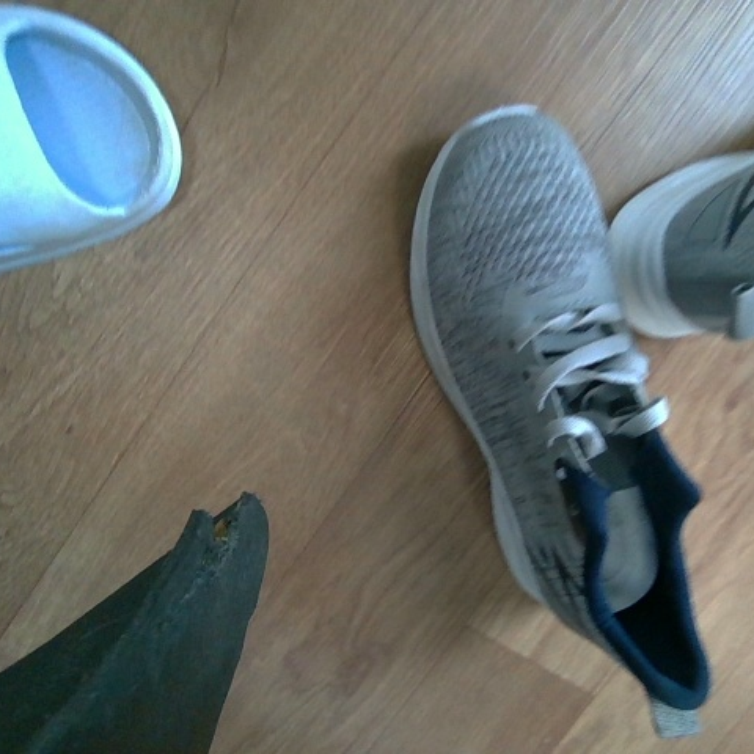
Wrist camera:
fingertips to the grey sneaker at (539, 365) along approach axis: 5.5 in.
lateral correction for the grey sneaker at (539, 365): Right.
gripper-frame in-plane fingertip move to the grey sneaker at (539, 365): Right: 0.9 in, down: 1.8 in.
